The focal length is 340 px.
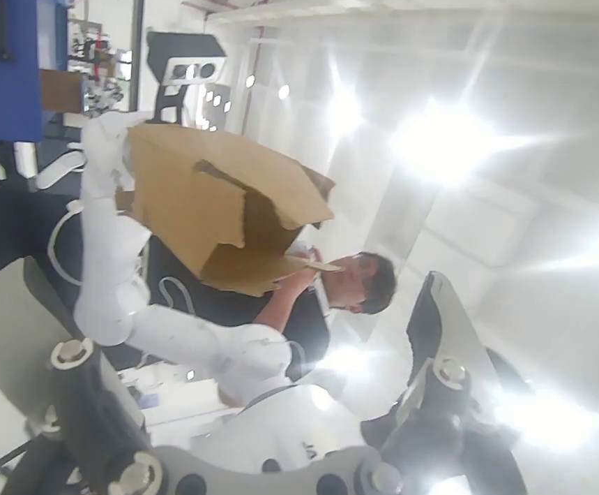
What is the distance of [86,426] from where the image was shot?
6.2 cm

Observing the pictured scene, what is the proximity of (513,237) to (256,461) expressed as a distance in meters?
5.121

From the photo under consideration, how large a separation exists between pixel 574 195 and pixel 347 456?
5.125 m

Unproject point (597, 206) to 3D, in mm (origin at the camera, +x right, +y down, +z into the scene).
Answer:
(3287, -452, 3813)

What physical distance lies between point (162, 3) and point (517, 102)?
6105mm

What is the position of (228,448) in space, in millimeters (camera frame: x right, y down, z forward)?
(-94, 268, 424)

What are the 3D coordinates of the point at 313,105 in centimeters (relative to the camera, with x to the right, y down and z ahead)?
(26.7, -276.8, 661.6)

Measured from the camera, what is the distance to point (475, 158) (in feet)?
16.899

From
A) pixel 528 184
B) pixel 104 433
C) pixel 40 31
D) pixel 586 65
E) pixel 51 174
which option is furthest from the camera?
pixel 528 184

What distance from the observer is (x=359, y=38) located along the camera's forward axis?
595.6 cm

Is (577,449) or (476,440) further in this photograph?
(577,449)

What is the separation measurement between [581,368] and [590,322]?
1.602 feet

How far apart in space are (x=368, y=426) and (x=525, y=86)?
207.87 inches

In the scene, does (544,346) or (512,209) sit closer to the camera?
(544,346)

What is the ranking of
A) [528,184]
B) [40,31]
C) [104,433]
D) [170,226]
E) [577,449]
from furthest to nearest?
1. [528,184]
2. [577,449]
3. [40,31]
4. [170,226]
5. [104,433]

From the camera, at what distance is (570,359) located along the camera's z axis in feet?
11.939

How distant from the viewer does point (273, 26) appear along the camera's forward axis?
22.715 ft

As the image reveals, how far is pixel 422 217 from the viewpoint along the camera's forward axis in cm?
581.9

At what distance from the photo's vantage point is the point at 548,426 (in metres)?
3.415

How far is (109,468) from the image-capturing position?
59 mm

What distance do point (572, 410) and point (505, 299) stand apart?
150.7 cm

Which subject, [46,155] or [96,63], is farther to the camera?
[96,63]

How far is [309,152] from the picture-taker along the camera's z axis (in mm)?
6735
